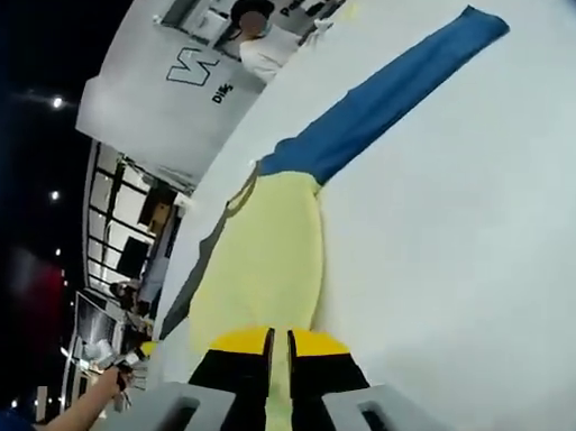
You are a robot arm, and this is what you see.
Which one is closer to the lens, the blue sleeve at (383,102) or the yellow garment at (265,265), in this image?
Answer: The blue sleeve is in front.
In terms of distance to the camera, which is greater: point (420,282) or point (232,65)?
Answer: Point (232,65) sits farther back.
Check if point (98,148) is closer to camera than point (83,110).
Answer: No.
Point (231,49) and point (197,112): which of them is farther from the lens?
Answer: Point (197,112), by depth.
